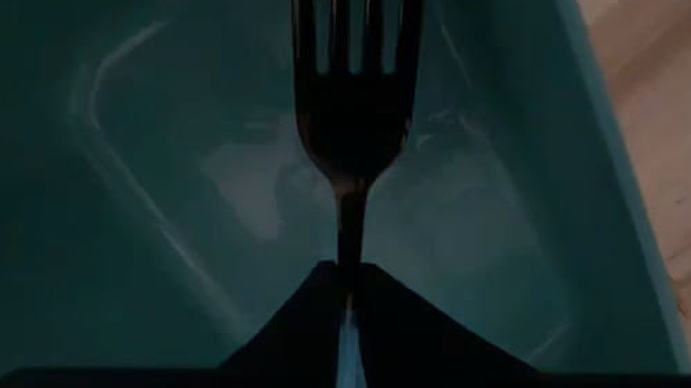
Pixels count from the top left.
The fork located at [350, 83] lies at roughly 4 inches from the camera.
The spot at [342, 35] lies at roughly 4 inches from the camera.
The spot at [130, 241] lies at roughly 6 inches from the camera.
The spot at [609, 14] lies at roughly 5 inches from the camera.
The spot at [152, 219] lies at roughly 6 inches from the camera.
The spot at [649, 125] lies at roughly 5 inches from the camera.
